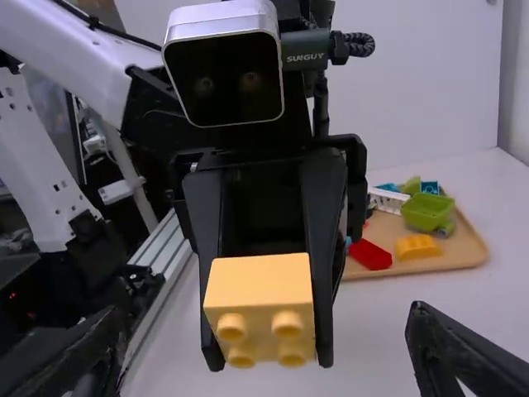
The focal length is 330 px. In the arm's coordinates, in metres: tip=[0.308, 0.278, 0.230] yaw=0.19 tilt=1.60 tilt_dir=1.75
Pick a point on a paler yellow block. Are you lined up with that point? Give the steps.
Paler yellow block: pixel (258, 301)
Spot straight below the gripper: (267, 321)
Offset right in the image: about -0.001 m
Offset up in the image: about 0.001 m
Image right, in the arm's axes = (cos(yaw), sin(yaw)) = (cos(0.19), sin(0.19)) = (0.982, 0.189)
Image up, in the arm's axes = (-sin(yaw), cos(yaw)) = (-0.189, 0.982)
Move = offset right * image right + offset up * image up = -0.001 * (0.982, 0.189) + 0.001 * (-0.189, 0.982) = (-0.001, 0.001) m
New position = tip + move = (0.308, 0.278) + (-0.001, 0.001) = (0.307, 0.279) m
Length of the move = sqrt((-0.001)^2 + 0.001^2) = 0.001 m
Lined up (within 0.02 m)? 0.001 < 0.02, so yes
